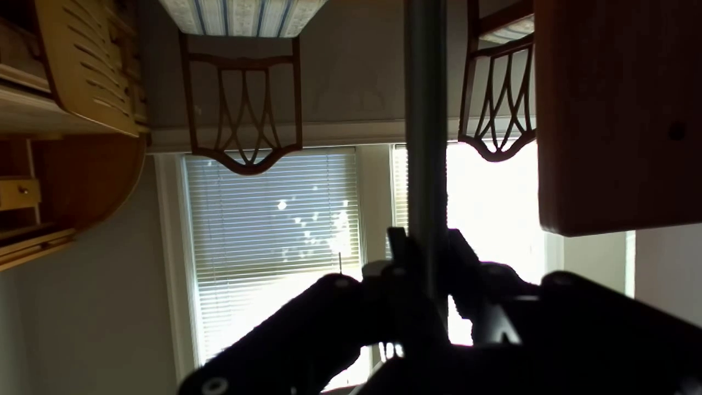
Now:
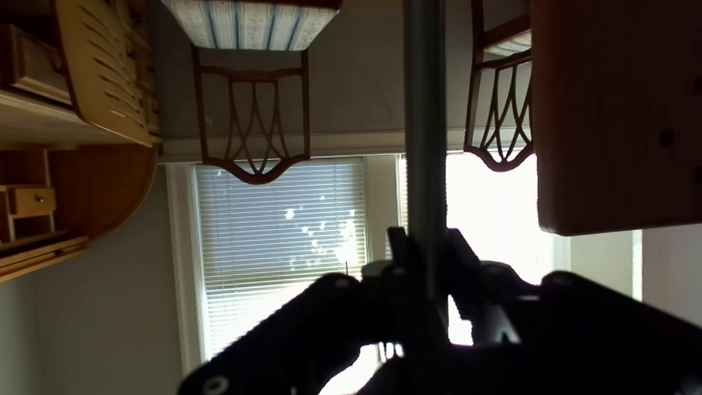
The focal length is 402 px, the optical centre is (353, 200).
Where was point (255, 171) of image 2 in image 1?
[246, 161]
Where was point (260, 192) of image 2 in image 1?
[252, 183]
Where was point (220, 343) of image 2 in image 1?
[213, 336]
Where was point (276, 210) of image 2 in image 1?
[268, 201]
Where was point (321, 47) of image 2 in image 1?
[313, 35]
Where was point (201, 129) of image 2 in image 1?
[189, 119]
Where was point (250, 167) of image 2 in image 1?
[241, 157]
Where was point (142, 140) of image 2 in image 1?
[126, 129]
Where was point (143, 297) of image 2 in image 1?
[134, 290]
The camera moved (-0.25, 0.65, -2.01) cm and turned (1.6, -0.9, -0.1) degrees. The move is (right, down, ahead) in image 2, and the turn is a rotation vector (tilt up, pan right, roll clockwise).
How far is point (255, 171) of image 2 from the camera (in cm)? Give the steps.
In image 1: (246, 161)
Lens distortion: small
Without the rotation = (246, 161) rotated by (-1.6, 0.9, 0.1) degrees = (253, 172)
Disparity in x = 253 − 255 = -2 px, too small to triangulate
Depth by eye ≈ 151.5 cm
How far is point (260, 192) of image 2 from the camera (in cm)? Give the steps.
In image 1: (252, 183)
Lens distortion: small
Without the rotation = (252, 183) rotated by (-1.6, 0.9, 0.1) degrees = (259, 194)
Disparity in y = 194 − 192 = 2 px, too small to triangulate
Depth by eye ≈ 163.5 cm
